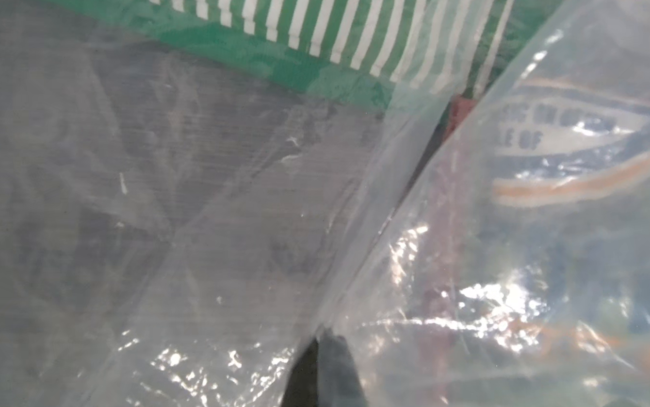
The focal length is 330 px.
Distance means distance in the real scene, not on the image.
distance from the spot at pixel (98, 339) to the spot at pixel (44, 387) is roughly 1.1 inches
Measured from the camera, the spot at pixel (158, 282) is 5.7 inches away.
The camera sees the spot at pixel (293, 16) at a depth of 5.5 inches.
